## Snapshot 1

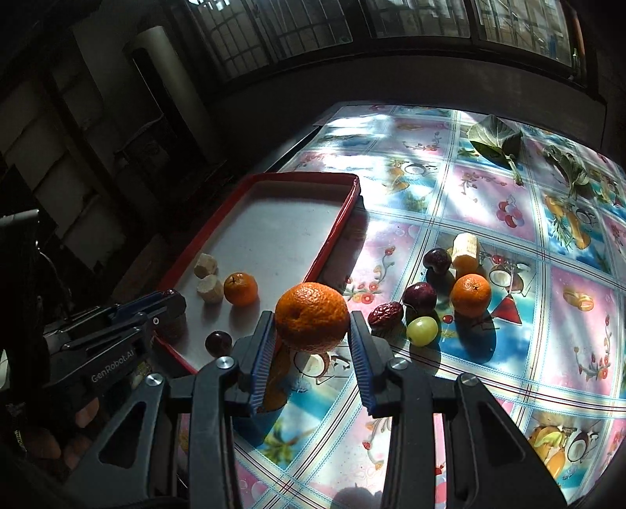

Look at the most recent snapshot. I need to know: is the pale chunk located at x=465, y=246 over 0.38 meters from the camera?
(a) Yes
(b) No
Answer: (b) No
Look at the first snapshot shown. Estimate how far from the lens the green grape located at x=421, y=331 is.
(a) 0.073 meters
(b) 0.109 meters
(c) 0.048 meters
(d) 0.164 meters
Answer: (d) 0.164 meters
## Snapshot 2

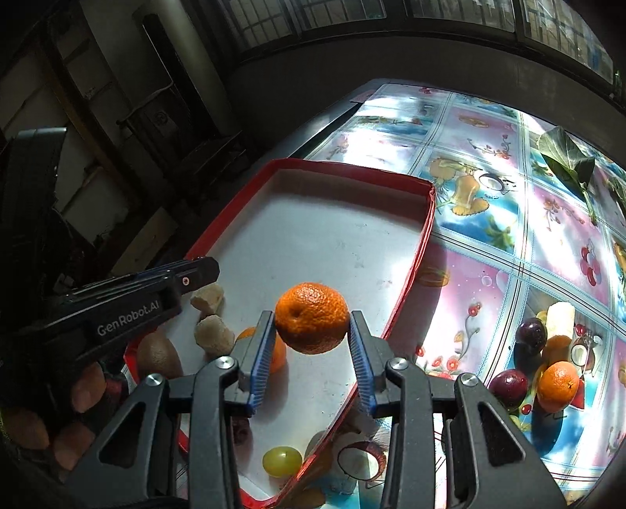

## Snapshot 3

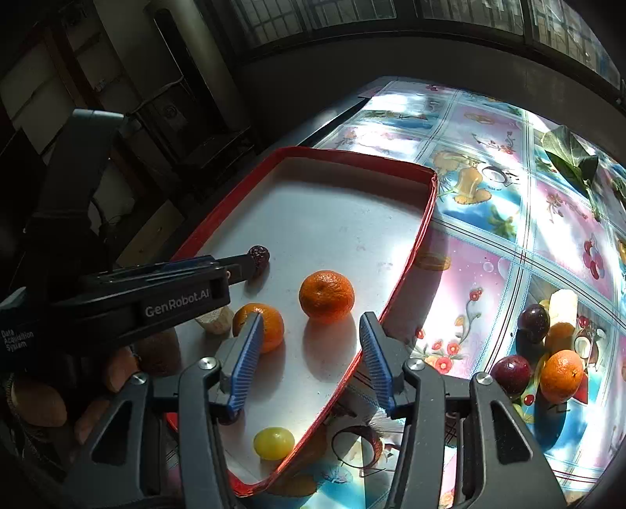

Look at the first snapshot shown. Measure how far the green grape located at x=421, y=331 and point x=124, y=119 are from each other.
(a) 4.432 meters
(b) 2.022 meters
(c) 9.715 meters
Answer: (b) 2.022 meters
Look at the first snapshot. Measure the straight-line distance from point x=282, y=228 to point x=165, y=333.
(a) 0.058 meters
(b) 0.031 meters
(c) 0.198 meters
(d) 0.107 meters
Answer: (c) 0.198 meters
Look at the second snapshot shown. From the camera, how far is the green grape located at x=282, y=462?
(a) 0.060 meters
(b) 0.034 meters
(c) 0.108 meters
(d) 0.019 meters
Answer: (c) 0.108 meters
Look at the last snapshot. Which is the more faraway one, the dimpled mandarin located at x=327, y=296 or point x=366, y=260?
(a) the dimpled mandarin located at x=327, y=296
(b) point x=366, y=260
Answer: (b) point x=366, y=260
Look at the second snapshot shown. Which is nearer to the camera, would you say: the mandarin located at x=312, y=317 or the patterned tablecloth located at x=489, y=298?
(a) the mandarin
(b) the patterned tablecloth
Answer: (a) the mandarin
